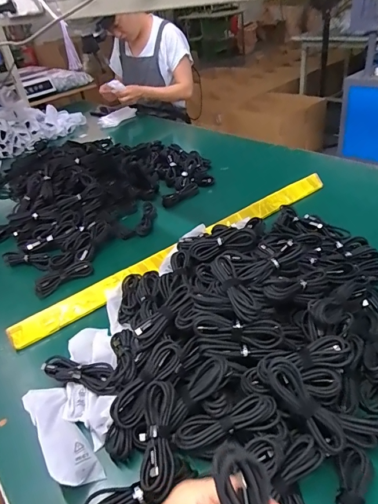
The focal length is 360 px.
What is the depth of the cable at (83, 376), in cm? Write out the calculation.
Opposite edges: (43, 370), (113, 380)
Physical span: about 9.7 cm
Apparent span = sqrt((113 - 43)^2 + (380 - 370)^2) = 71 px
Distance from the camera = focal length * physical span / apparent span = 360 * 9.7 / 71 = 49.2 cm
